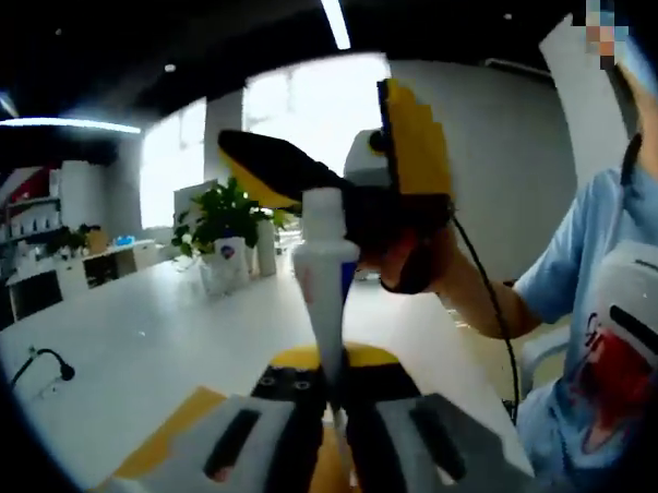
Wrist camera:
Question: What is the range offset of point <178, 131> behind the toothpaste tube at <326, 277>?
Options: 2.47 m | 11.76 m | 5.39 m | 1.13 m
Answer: 2.47 m

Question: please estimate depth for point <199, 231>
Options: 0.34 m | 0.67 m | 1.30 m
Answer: 0.67 m

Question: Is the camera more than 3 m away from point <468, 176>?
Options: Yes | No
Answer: No

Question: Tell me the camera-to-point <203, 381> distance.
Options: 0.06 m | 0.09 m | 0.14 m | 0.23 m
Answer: 0.23 m

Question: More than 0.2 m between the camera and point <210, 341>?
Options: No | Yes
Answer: Yes

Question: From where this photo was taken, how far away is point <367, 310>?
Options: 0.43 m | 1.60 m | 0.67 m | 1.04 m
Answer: 0.43 m

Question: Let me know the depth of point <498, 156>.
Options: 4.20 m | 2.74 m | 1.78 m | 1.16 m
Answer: 1.78 m

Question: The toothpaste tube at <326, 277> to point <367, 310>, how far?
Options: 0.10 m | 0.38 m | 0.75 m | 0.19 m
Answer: 0.38 m

